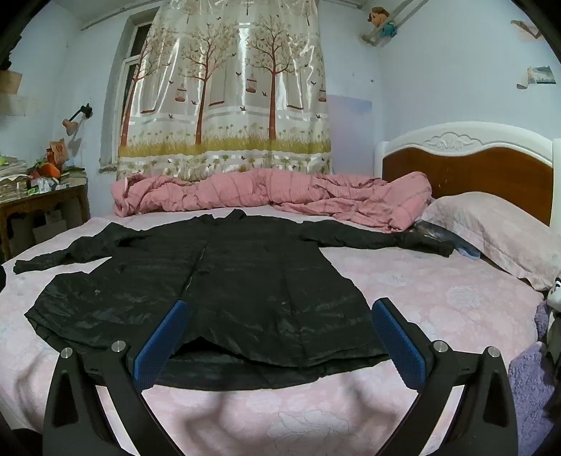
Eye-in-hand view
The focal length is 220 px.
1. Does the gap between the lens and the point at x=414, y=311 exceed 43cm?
No
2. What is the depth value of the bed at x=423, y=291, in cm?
32.3cm or so.
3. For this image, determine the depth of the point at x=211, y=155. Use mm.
About 1323mm.
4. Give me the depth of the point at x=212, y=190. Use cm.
Roughly 114.0cm.
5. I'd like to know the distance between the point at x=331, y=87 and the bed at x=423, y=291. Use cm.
Approximately 163.4cm.
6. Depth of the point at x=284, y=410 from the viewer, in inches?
It's about 5.6in away.
